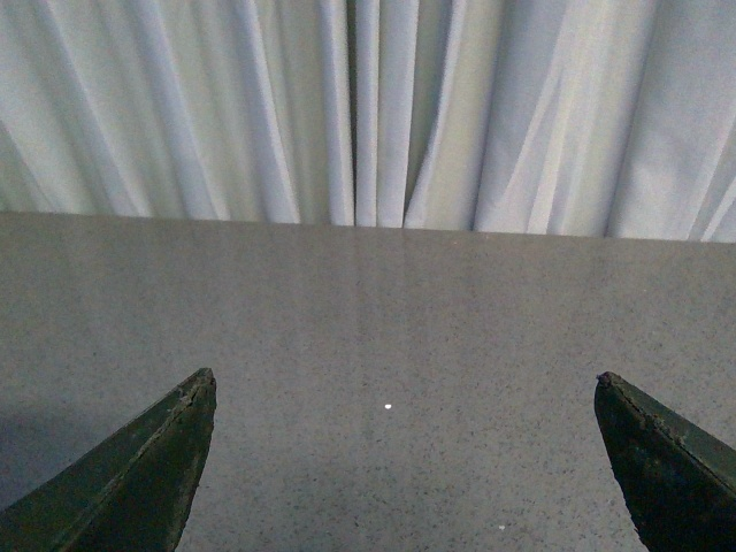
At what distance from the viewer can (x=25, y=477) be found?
0.353 m

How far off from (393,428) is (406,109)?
15.45 inches

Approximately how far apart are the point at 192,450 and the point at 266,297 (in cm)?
47.3

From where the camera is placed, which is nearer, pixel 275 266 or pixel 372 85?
pixel 372 85

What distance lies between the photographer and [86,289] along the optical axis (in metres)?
0.575

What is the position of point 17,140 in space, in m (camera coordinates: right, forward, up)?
(-0.544, 0.704, 0.218)

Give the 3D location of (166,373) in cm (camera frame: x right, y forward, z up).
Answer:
(-19.7, 44.4, -8.9)

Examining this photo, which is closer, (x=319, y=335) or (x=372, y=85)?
(x=319, y=335)

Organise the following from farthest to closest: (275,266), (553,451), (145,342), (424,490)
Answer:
(275,266) → (145,342) → (553,451) → (424,490)

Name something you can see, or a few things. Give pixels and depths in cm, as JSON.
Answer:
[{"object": "white curtain", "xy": [368, 104], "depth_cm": 58.2}]

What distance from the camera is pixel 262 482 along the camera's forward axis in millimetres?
342

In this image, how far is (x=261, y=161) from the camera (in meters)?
0.676

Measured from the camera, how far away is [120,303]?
0.546 meters

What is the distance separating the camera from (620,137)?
584 mm

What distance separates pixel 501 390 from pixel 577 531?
0.130 metres

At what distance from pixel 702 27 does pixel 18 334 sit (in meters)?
0.802

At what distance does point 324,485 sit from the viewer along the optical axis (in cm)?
33.8

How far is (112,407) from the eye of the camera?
41.0 centimetres
